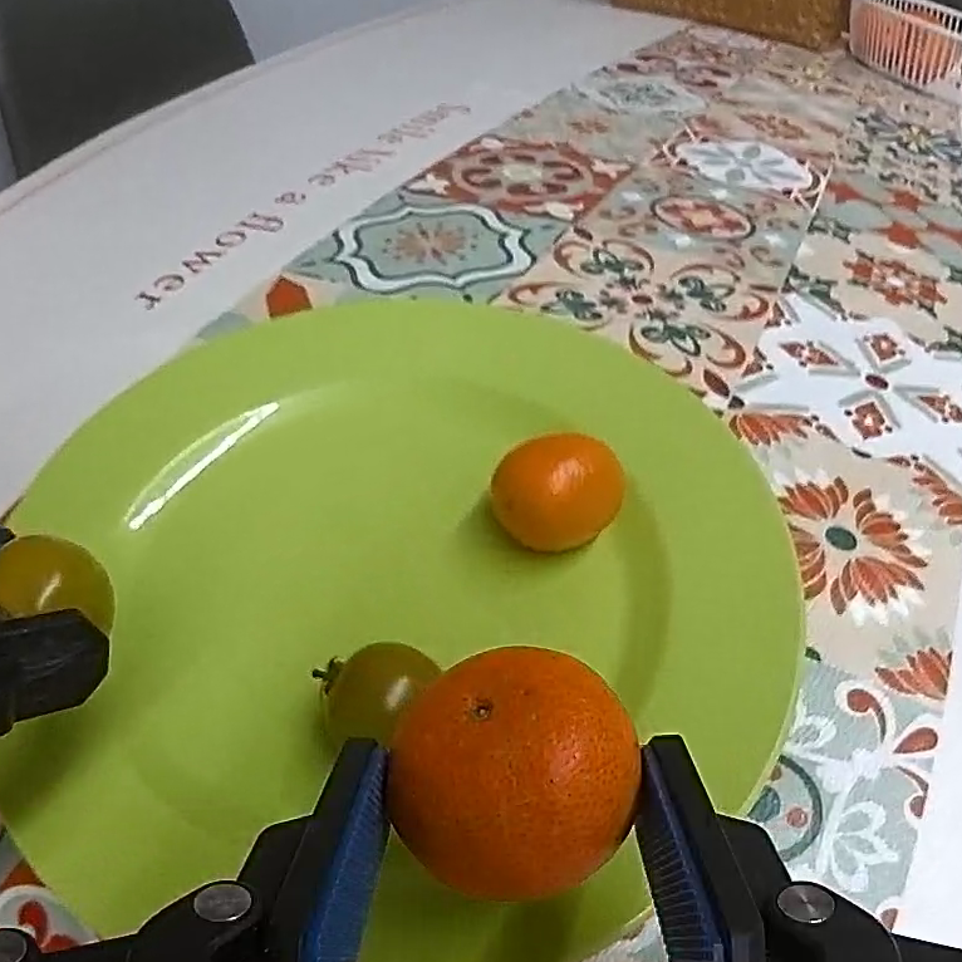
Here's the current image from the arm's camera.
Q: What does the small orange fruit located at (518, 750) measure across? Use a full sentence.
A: In reality, the small orange fruit located at (518, 750) is 38 millimeters wide.
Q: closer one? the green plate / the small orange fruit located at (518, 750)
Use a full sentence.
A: Looking at the green plate and the small orange fruit located at (518, 750), what sits nearer the lens is the small orange fruit.
